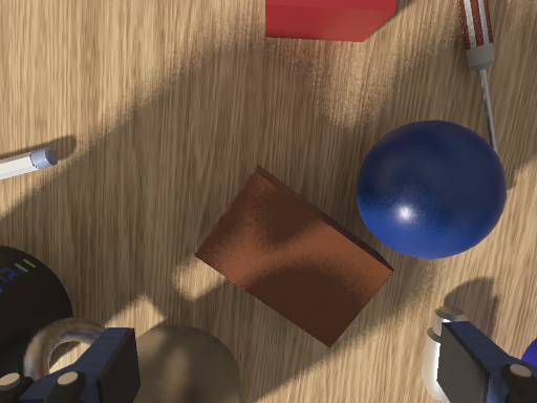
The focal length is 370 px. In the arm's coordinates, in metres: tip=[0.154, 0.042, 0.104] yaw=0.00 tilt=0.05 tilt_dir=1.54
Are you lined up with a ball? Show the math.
Ball: at (431, 189)
Spot straight below the gripper: (283, 301)
Gap right in the image ~ 0.050 m
Gap up in the image ~ 0.053 m
Image right, in the arm's axes = (cos(yaw), sin(yaw)) = (cos(0.00), sin(0.00)) = (1.000, 0.000)
Image up, in the arm's axes = (-sin(yaw), cos(yaw)) = (0.000, 1.000)
Move = gap right * image right + gap up * image up = 0.050 * (1.000, 0.000) + 0.053 * (0.000, 1.000) = (0.050, 0.053) m
Goal = tip + move = (0.154, 0.042) + (0.050, 0.053) = (0.204, 0.095) m
Length of the move = sqrt(0.050**2 + 0.053**2) = 0.073 m
Lined up (within 0.02 m)? 0.073 >= 0.02, so no
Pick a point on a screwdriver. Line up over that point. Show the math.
Screwdriver: at (479, 51)
Spot straight below the gripper: (283, 301)
Gap right in the image ~ 0.087 m
Gap up in the image ~ 0.106 m
Image right, in the arm's axes = (cos(yaw), sin(yaw)) = (cos(0.00), sin(0.00)) = (1.000, 0.000)
Image up, in the arm's axes = (-sin(yaw), cos(yaw)) = (0.000, 1.000)
Move = gap right * image right + gap up * image up = 0.087 * (1.000, 0.000) + 0.106 * (0.000, 1.000) = (0.087, 0.106) m
Goal = tip + move = (0.154, 0.042) + (0.087, 0.106) = (0.241, 0.148) m
Length of the move = sqrt(0.087**2 + 0.106**2) = 0.137 m
Lined up already (within 0.02 m)? 0.137 >= 0.02, so no
